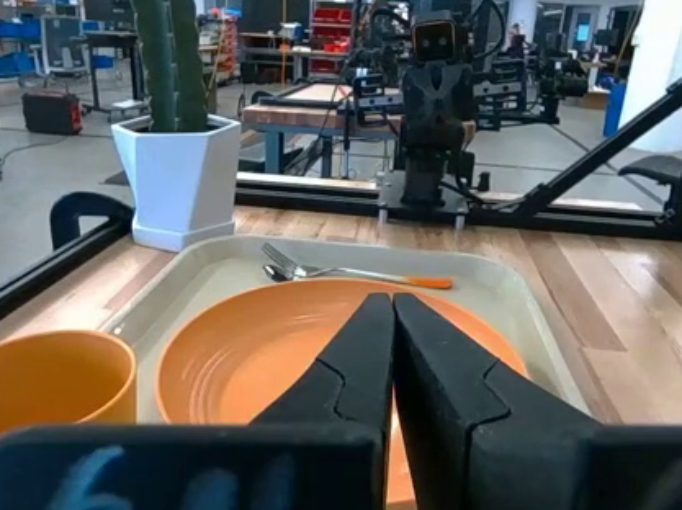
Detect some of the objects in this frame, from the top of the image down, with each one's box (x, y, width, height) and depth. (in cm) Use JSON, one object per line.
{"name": "blue storage bin", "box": [20, 18, 21, 21], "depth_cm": 471.0}
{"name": "black monitor", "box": [594, 29, 26, 18], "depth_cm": 430.5}
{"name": "beige tray", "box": [101, 235, 486, 187], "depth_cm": 55.8}

